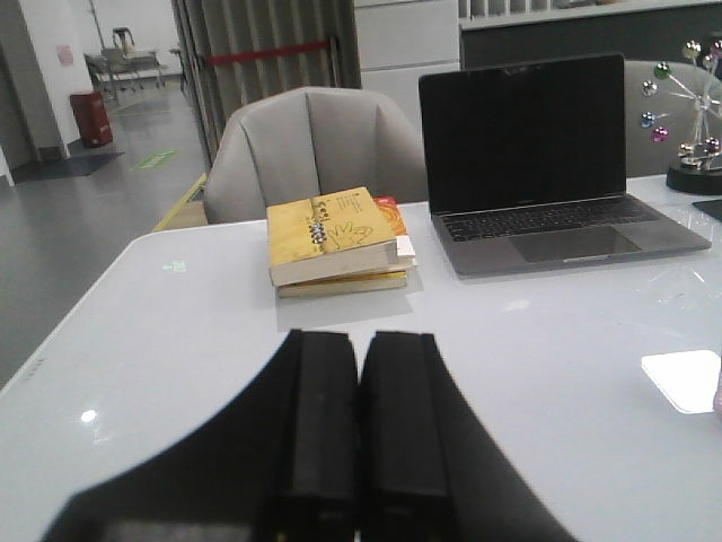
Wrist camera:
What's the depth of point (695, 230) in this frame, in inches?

28in.

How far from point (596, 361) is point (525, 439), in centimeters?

12cm.

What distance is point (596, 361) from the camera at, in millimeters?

491mm.

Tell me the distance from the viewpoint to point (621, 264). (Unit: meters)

0.65m.

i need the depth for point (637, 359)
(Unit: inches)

19in.

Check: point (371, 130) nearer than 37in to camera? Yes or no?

No.

